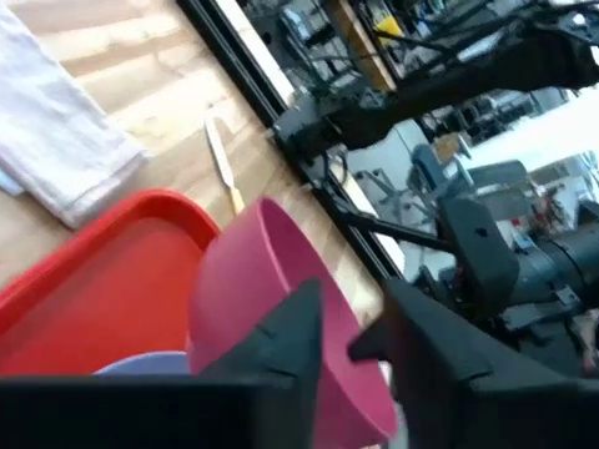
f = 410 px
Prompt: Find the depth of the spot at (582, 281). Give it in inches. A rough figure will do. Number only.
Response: 10

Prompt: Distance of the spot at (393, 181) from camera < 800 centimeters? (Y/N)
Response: Y.

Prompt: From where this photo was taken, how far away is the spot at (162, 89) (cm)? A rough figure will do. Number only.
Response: 49

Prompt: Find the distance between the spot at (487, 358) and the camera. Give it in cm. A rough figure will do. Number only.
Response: 6

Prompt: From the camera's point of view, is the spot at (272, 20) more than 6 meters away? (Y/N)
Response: N.

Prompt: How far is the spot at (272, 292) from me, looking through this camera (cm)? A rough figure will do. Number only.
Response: 16

